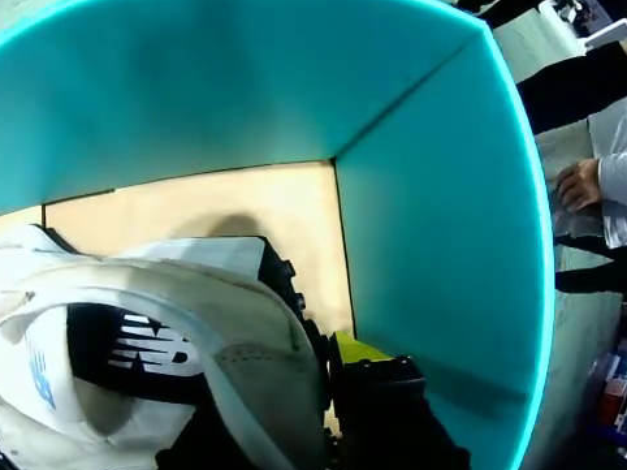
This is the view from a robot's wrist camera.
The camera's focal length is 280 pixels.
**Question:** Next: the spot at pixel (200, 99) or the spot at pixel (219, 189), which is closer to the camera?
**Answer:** spot at pixel (200, 99)

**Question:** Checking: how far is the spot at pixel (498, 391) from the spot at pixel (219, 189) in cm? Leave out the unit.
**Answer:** 16.9

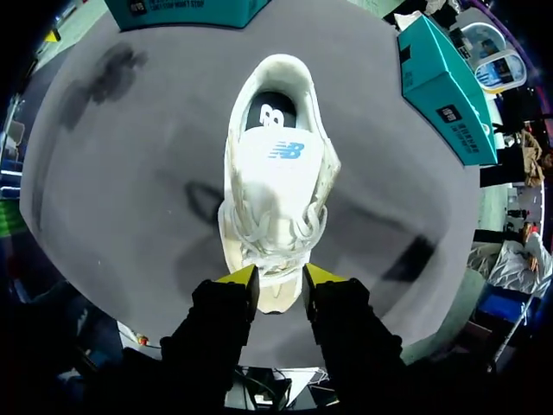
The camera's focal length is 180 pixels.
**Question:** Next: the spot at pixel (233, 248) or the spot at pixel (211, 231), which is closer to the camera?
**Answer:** spot at pixel (233, 248)

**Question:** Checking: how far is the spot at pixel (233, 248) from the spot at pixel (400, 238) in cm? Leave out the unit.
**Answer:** 29.7

